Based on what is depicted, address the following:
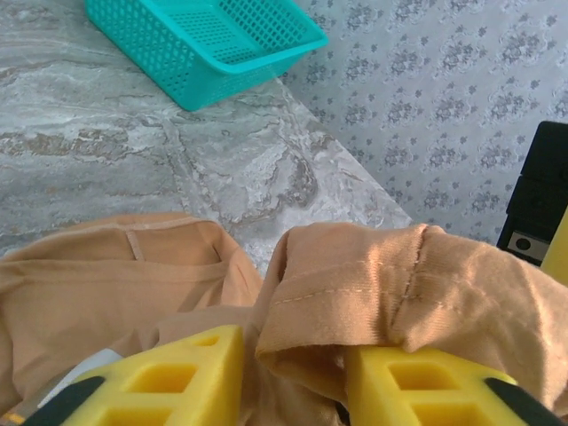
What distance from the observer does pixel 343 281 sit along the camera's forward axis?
74mm

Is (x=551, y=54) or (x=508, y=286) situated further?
(x=551, y=54)

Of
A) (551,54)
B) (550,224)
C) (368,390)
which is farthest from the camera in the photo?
(551,54)

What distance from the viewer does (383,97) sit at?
65.4 cm

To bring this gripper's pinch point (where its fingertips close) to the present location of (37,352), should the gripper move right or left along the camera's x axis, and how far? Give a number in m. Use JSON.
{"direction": "left", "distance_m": 0.167}

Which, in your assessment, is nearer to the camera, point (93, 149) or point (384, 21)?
point (93, 149)

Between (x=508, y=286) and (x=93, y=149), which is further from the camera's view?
(x=93, y=149)

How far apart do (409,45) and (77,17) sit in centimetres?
50.8

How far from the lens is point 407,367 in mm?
70

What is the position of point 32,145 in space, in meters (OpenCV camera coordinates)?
(-0.239, -0.063, 0.321)

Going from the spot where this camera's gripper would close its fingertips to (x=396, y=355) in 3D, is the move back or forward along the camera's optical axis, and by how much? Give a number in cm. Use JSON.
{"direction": "back", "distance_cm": 2.1}

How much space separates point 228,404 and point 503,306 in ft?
0.196

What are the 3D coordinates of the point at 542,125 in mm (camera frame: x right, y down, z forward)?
(105, -36, 142)

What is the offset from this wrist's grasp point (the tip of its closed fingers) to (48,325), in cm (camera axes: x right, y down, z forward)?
(-17.2, 4.5, 15.3)

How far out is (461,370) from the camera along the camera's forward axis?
66 mm

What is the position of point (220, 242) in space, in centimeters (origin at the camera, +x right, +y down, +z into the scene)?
(-7.1, 3.1, 36.4)

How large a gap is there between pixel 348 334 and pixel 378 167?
678 mm

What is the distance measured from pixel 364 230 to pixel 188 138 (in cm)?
39.8

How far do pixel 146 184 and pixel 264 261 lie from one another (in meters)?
0.152

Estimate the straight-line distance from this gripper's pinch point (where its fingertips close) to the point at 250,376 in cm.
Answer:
1.6

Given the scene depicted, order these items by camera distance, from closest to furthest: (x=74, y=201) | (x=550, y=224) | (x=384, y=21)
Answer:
(x=550, y=224) → (x=74, y=201) → (x=384, y=21)

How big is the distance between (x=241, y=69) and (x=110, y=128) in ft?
0.526

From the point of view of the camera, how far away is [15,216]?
28.0 centimetres

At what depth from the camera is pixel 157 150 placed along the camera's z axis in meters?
0.401

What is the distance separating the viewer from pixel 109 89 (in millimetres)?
412

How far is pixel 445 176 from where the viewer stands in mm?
657

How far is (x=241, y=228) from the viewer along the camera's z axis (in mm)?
408
